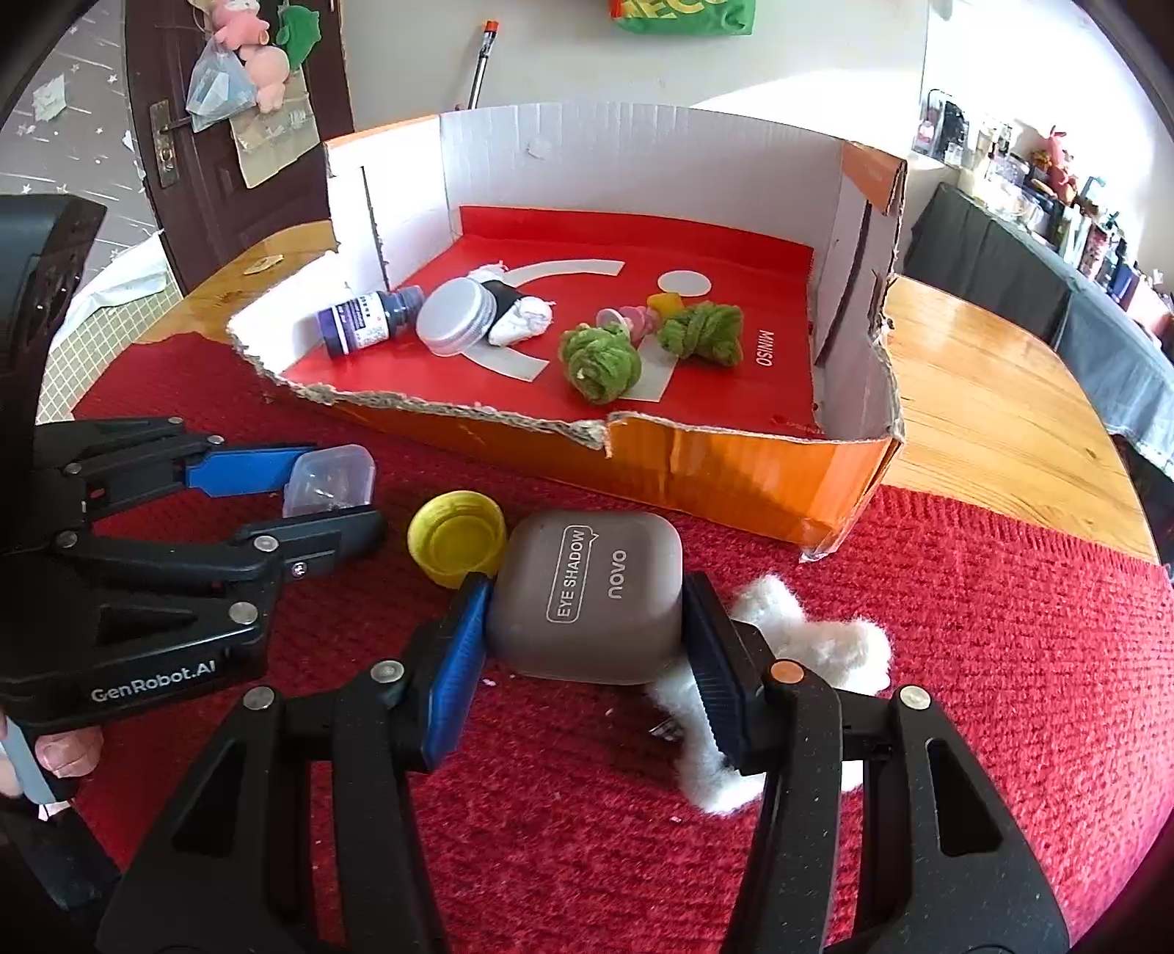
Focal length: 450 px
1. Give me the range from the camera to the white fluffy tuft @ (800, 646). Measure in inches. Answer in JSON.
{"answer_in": 4.0}
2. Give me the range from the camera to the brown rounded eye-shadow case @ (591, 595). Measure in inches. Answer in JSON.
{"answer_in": 4.2}
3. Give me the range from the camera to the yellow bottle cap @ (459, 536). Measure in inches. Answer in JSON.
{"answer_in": 5.6}
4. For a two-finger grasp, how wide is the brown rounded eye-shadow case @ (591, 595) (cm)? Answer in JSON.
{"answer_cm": 4.7}
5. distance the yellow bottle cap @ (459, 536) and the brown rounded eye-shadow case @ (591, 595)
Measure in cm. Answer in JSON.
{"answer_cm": 5.6}
